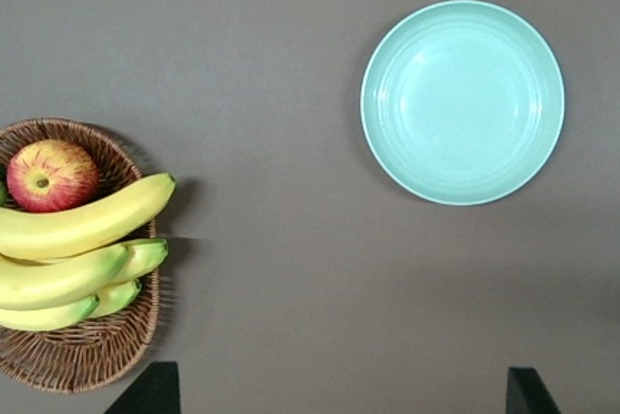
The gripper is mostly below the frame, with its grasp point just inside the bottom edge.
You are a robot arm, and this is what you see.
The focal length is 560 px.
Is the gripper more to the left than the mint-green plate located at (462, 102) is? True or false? true
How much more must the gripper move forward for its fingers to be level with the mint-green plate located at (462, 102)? 0.409m
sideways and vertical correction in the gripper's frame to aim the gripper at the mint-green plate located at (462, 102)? 0.094m right; 0.112m up
